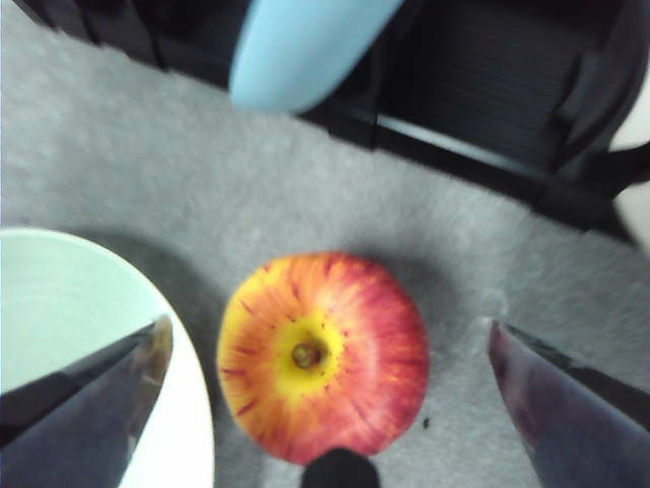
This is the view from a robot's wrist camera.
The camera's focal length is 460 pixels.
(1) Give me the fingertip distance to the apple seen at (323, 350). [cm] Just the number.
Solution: 0.7
